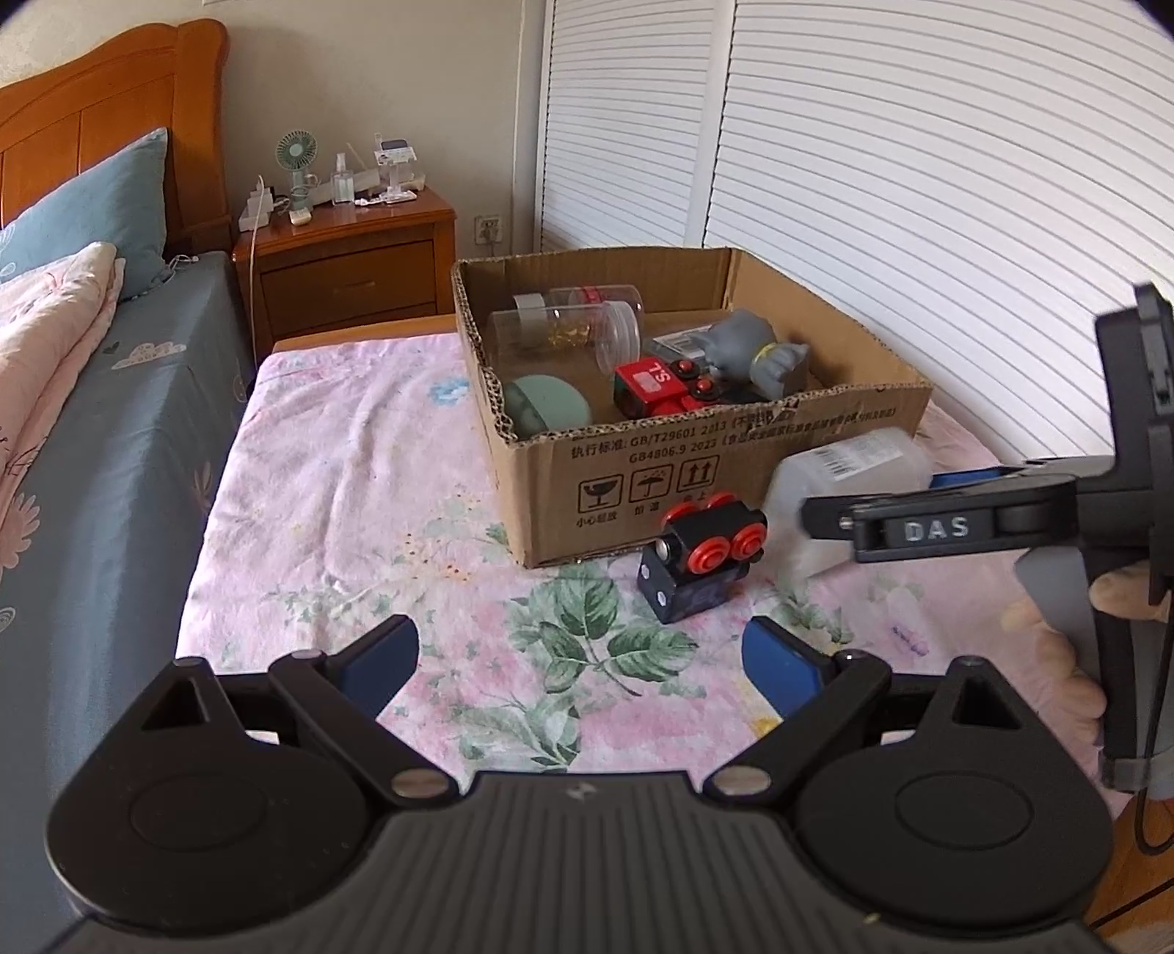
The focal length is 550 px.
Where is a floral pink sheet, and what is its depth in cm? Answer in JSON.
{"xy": [356, 508], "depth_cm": 28.1}
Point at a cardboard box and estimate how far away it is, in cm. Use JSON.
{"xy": [588, 492], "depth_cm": 23.2}
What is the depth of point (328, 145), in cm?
105.8
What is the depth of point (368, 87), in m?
1.009
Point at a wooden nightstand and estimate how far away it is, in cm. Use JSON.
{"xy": [368, 263], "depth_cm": 98.4}
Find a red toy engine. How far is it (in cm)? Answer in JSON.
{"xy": [650, 385], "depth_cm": 30.3}
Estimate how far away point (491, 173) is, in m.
1.326
